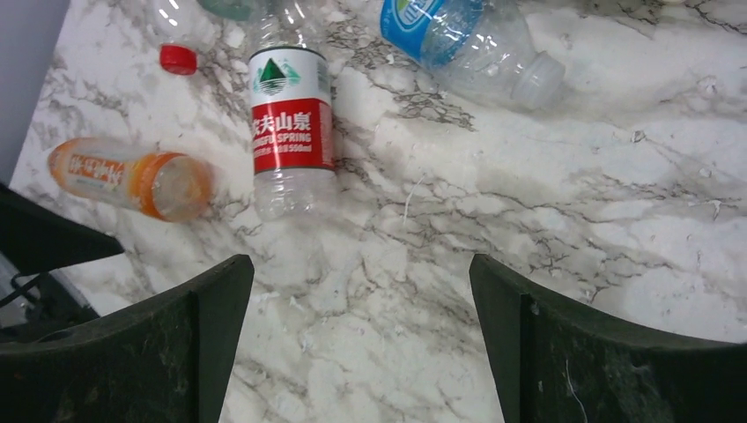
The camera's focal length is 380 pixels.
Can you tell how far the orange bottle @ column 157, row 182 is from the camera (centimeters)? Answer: 32.7 cm
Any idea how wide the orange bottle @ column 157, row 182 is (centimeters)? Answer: 5.9 cm
